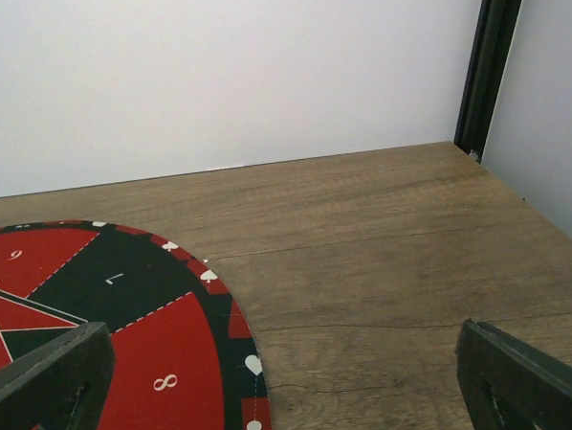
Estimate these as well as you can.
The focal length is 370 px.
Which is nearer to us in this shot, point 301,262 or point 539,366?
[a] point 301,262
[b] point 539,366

b

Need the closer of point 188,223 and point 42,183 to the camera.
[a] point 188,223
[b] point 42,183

a

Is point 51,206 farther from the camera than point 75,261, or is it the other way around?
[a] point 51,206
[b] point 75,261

a

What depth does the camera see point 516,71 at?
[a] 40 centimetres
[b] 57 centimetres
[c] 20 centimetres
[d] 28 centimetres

a

